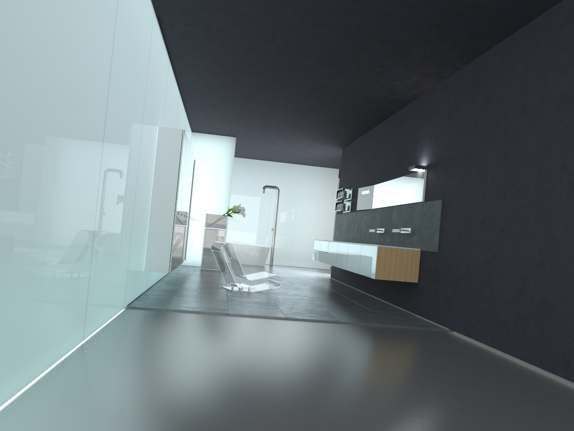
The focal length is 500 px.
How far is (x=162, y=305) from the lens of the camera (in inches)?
263

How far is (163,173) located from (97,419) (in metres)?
5.28

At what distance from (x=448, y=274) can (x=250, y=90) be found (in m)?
5.03

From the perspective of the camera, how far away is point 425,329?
6.91 metres

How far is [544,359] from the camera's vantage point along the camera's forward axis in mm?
4916

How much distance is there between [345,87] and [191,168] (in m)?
3.47

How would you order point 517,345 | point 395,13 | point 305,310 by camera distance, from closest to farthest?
point 517,345, point 395,13, point 305,310

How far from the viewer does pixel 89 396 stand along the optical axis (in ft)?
10.1

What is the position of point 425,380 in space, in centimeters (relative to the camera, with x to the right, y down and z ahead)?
(117, 130, 420)

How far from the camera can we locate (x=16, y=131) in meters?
2.61

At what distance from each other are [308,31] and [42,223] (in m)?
4.62

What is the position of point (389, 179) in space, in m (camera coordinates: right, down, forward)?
(2.09, -0.94, 10.09)

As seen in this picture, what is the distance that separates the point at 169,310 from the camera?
254 inches

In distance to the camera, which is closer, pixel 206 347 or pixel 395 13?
pixel 206 347

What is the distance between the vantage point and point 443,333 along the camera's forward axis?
6723mm

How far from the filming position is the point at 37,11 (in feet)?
8.97

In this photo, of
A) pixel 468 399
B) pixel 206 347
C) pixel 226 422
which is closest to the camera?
pixel 226 422

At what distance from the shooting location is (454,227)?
7.07 meters

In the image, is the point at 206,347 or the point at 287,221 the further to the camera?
the point at 287,221

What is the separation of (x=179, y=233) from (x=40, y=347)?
206 inches

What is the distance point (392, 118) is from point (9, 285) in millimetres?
8812

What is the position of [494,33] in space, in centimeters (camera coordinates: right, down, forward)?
(254, -236, 607)

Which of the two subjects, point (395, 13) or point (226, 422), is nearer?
point (226, 422)
